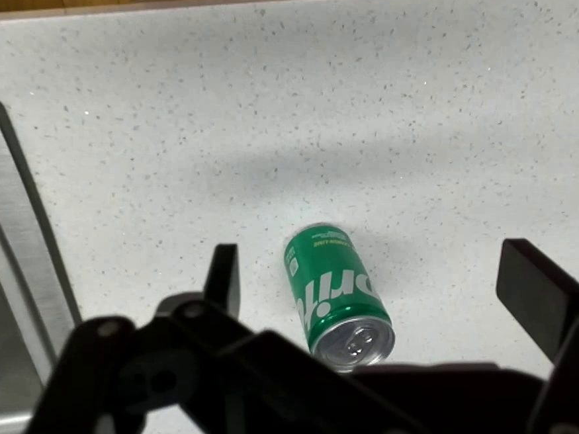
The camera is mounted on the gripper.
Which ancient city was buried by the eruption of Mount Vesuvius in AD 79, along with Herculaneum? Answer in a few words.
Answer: Pompeii
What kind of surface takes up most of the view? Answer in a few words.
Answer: A white speckled countertop
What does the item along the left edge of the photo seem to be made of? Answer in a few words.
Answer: Grey metal, likely stainless steel
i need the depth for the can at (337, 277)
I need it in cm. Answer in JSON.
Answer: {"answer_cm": 32.6}
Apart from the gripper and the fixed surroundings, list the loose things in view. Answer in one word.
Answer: Can
